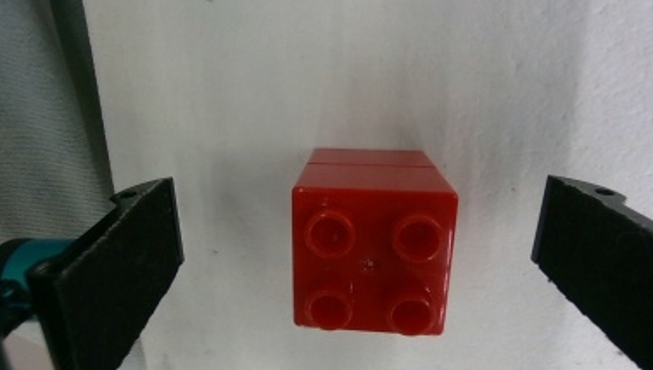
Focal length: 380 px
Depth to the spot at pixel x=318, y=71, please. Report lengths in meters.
0.101 meters
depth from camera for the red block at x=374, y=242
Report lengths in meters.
0.072 meters
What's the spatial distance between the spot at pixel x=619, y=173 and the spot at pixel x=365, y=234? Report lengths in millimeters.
82 millimeters
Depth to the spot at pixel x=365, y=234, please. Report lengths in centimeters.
7.1 centimeters
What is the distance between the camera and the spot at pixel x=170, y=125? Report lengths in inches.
4.2 inches
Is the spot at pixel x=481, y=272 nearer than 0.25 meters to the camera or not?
yes
